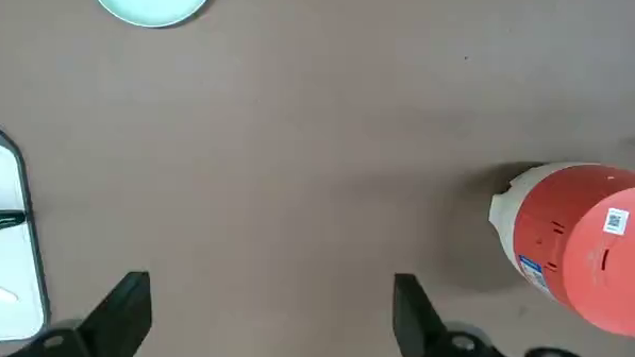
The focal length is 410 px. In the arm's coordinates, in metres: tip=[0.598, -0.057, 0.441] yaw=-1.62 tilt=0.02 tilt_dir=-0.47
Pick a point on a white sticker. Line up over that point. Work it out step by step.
White sticker: pixel (617, 217)
Where the gripper would land: (293, 148)
Offset right in the picture ≈ 0.338 m
Offset up in the picture ≈ -0.051 m
Picture right, in the arm's axes = (cos(yaw), sin(yaw)) = (cos(-1.62), sin(-1.62)) = (-0.049, -0.999)
Picture up, in the arm's axes = (-sin(yaw), cos(yaw)) = (0.999, -0.049)
Move = offset right · picture right + offset up · picture up = 0.338 · (-0.049, -0.999) + (-0.051) · (0.999, -0.049) = (-0.068, -0.335) m
New position = tip + move = (0.598, -0.057) + (-0.068, -0.335) = (0.530, -0.392) m
Distance to move = √((-0.068)² + (-0.335)²) = 0.342 m
Already lined up (within 0.02 m)? 0.342 ≥ 0.02, so no
